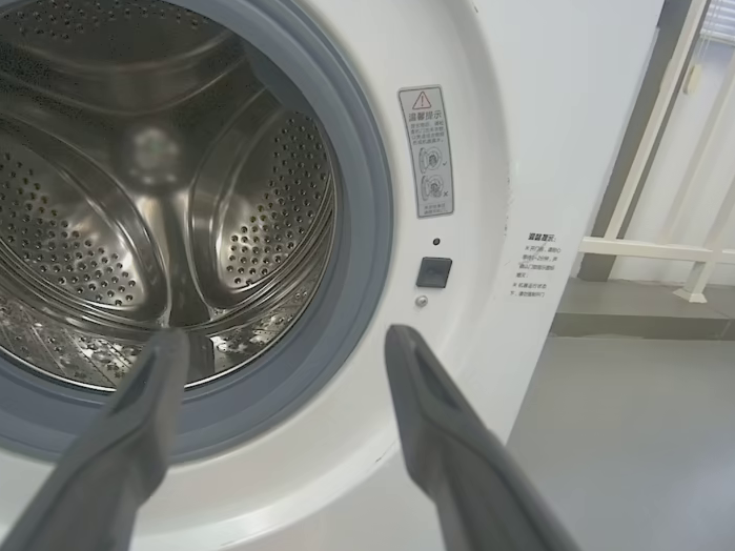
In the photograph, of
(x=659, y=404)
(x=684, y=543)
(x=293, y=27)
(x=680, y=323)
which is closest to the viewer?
(x=293, y=27)

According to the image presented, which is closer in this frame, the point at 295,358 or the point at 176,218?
the point at 295,358

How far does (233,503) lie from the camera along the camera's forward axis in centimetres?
39.7

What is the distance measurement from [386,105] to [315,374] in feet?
0.621

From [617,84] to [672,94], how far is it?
1.562 m

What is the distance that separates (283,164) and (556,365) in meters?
0.971

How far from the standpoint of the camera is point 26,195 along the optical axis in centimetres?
58.9

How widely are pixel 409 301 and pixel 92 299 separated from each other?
49.5 cm

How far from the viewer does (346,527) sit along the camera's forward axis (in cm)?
42.0

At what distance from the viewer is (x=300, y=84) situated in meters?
0.291

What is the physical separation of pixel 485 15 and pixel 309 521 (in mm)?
374

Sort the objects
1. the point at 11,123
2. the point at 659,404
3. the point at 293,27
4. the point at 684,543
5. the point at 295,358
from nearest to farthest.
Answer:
the point at 293,27, the point at 295,358, the point at 11,123, the point at 684,543, the point at 659,404

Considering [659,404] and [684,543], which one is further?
[659,404]

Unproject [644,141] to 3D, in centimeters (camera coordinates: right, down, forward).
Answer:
(80.1, -38.8, 163.5)

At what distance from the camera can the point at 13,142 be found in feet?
1.849

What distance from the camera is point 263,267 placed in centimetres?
69.4

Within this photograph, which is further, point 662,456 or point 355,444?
point 662,456

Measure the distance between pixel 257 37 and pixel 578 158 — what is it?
0.701ft

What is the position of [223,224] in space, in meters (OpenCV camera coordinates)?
(-0.187, -0.066, 0.660)

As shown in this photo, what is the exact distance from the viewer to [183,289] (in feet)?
2.275

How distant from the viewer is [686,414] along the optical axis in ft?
4.072

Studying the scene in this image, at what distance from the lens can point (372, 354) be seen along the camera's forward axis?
38.4 cm

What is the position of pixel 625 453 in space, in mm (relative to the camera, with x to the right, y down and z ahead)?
(493, 346, 1049)
